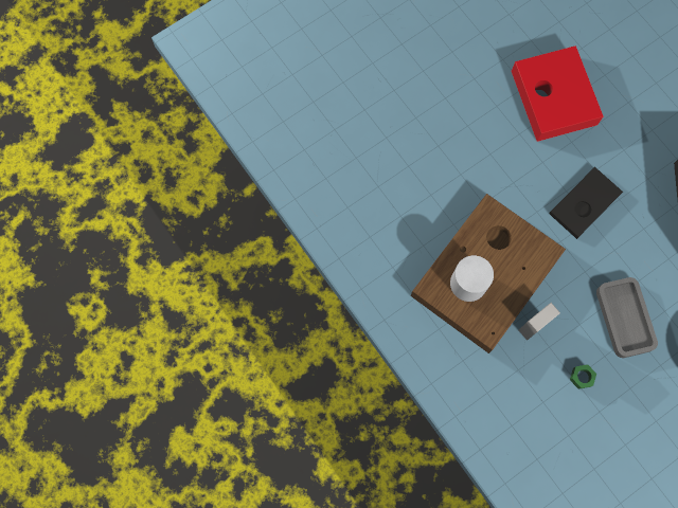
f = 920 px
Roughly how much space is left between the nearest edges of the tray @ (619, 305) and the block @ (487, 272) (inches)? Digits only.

2.3

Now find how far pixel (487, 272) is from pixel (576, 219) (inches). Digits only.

6.4

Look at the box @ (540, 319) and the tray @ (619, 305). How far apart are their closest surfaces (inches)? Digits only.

2.6

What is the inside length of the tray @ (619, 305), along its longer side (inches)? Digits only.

3.2

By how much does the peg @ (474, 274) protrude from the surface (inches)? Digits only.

1.9

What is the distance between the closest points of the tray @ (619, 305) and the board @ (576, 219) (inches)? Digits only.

2.5

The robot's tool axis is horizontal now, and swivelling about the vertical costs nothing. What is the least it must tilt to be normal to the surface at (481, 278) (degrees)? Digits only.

90

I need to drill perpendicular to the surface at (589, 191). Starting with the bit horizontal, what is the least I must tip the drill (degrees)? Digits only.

90

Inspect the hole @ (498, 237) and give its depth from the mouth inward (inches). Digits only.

0.6

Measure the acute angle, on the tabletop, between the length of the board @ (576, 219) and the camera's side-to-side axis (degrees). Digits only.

45

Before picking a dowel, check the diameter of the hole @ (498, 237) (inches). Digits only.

1.2

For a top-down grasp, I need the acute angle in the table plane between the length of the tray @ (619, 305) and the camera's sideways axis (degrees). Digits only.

77

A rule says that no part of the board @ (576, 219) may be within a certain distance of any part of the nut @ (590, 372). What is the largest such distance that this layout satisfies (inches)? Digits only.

6.2

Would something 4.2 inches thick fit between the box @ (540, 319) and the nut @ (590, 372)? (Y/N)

N

